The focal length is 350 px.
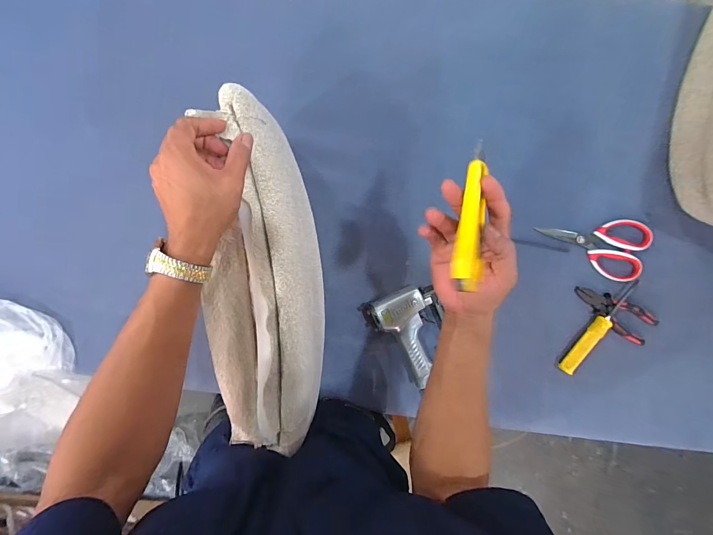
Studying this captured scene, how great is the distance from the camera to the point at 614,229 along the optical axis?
1.971 ft

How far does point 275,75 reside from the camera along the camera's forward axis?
0.583 metres

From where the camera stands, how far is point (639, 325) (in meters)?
0.598

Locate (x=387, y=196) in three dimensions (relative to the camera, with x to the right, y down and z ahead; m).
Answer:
(0.051, -0.119, 0.575)

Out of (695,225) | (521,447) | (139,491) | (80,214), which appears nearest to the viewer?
(139,491)

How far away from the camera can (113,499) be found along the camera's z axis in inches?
11.16

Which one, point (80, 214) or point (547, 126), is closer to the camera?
point (547, 126)

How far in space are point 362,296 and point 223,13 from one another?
0.527 meters

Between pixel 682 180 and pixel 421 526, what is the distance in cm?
63.8

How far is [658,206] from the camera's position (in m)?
0.571

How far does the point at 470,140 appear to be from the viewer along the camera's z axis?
57.9 cm

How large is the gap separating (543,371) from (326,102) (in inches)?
23.23

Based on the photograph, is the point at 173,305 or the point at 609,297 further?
the point at 609,297

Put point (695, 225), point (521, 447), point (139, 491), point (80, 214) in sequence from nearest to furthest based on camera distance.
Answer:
point (139, 491)
point (695, 225)
point (80, 214)
point (521, 447)

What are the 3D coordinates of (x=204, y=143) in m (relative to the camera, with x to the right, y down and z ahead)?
(-0.158, -0.129, 0.360)

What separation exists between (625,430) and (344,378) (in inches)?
20.75

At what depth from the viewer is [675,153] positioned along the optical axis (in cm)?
56.5

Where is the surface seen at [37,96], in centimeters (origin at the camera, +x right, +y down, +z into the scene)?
(-54.3, -29.0, 58.9)

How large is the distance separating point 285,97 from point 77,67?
0.370 metres

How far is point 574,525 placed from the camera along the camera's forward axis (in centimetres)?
151.1

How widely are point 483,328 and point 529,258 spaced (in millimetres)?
286

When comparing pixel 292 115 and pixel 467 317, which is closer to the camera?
pixel 467 317

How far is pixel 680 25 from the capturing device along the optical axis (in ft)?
1.836
